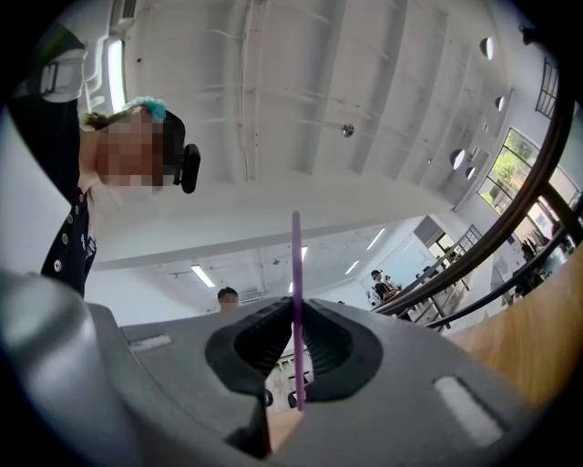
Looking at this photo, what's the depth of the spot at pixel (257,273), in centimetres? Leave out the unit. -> 480.6
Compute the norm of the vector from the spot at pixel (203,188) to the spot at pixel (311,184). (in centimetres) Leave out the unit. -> 199.7
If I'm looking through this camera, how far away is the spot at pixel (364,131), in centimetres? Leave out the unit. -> 259.2
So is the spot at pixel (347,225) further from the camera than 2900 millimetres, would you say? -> No
